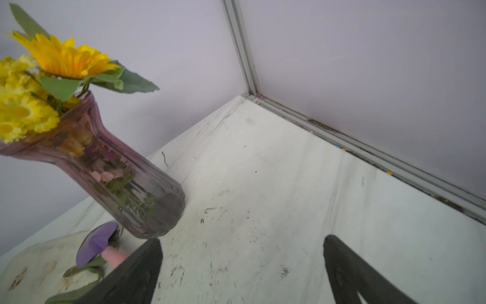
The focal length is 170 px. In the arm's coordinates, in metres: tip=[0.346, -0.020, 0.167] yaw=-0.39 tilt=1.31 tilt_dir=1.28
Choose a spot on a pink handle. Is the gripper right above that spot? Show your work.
Pink handle: at (114, 257)
Spot straight below the gripper: (286, 295)
Error right in the image ≈ -0.247 m
Error up in the image ≈ 0.053 m
Image right, in the arm's axes = (cos(yaw), sin(yaw)) = (cos(-0.39), sin(-0.39)) = (0.925, -0.380)
Image up, in the arm's axes = (-sin(yaw), cos(yaw)) = (0.380, 0.925)
Move = error right × image right + error up × image up = -0.247 × (0.925, -0.380) + 0.053 × (0.380, 0.925) = (-0.208, 0.143) m
Goal = tip + move = (0.346, -0.020) + (-0.208, 0.143) = (0.138, 0.123) m
Distance to move = √((-0.208)² + 0.143²) = 0.252 m
Lined up (within 0.02 m)? 0.252 ≥ 0.02, so no
